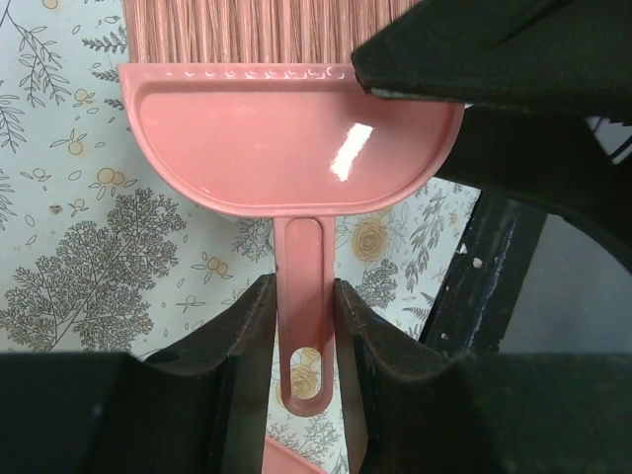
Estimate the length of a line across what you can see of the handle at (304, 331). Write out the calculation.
Real size ≈ 8.0 cm
Opposite edges: (304, 218), (304, 416)
Apparent size = 416 - 218 = 198 px
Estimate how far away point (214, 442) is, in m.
0.063
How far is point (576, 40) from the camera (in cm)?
8.8
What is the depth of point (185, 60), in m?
0.127
